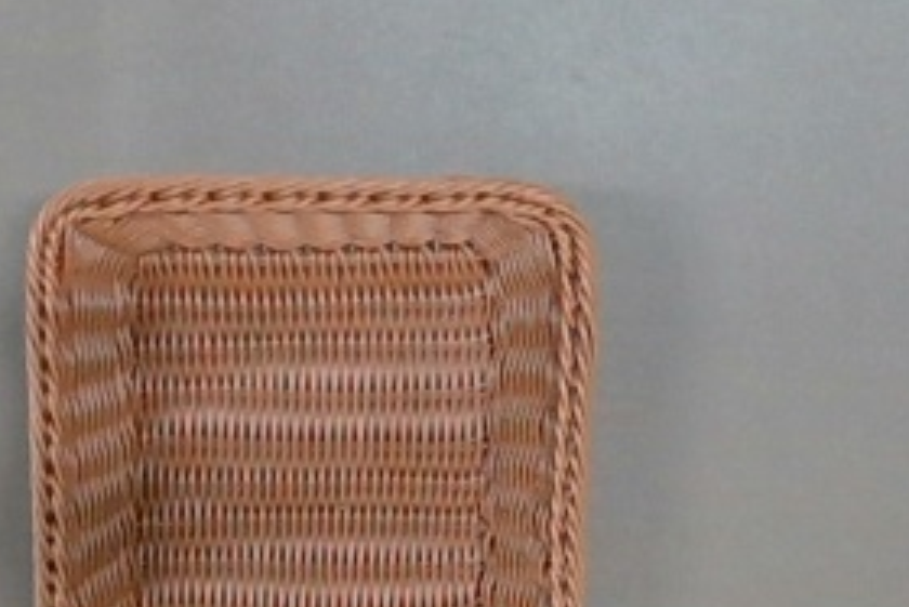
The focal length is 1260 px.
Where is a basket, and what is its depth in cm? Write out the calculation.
Pixel: (310, 387)
Edge pixels: (37, 546), (582, 546)
Span in the image = 582 - 37 = 545 px
Physical span ≈ 24.2 cm
Depth = focal length × physical span / span in the image = 1260 × 24.2 / 545 = 55.9 cm
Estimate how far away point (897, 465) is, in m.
0.608
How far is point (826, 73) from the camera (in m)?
0.582
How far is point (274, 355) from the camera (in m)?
0.600
